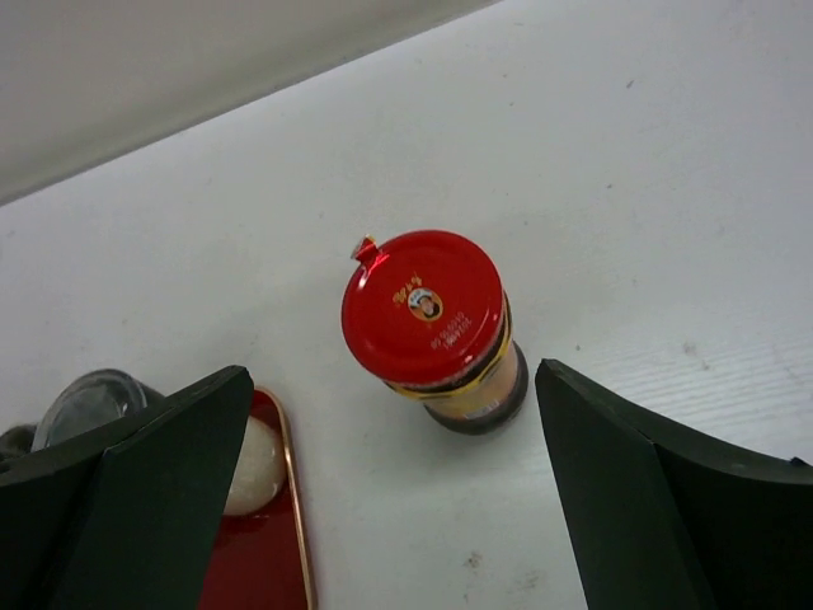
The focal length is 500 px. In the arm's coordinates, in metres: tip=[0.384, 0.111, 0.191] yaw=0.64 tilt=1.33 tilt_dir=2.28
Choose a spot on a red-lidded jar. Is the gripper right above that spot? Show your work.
Red-lidded jar: at (424, 305)
Spot straight below the gripper: (488, 460)
Error right in the image: about 0.001 m
Error up in the image: about 0.038 m
Image right, in the arm's axes = (cos(yaw), sin(yaw)) = (cos(0.64), sin(0.64)) = (0.802, 0.597)
Image up, in the arm's axes = (-sin(yaw), cos(yaw)) = (-0.597, 0.802)
Move = error right * image right + error up * image up = 0.001 * (0.802, 0.597) + 0.038 * (-0.597, 0.802) = (-0.022, 0.031) m
Target = tip + move = (0.384, 0.111) + (-0.022, 0.031) = (0.362, 0.142) m
Length of the move = sqrt((-0.022)^2 + 0.031^2) = 0.038 m
Lined up (within 0.02 m)? 0.038 >= 0.02, so no
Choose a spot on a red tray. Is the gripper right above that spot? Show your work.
Red tray: at (261, 562)
Spot straight below the gripper: (488, 460)
Error right in the image: about -0.147 m
Error up in the image: about -0.053 m
Image right, in the arm's axes = (cos(yaw), sin(yaw)) = (cos(0.64), sin(0.64)) = (0.802, 0.597)
Image up, in the arm's axes = (-sin(yaw), cos(yaw)) = (-0.597, 0.802)
Move = error right * image right + error up * image up = -0.147 * (0.802, 0.597) + (-0.053) * (-0.597, 0.802) = (-0.086, -0.130) m
Target = tip + move = (0.384, 0.111) + (-0.086, -0.130) = (0.298, -0.019) m
Length of the move = sqrt((-0.086)^2 + (-0.130)^2) = 0.156 m
Lined up (within 0.02 m)? 0.156 >= 0.02, so no
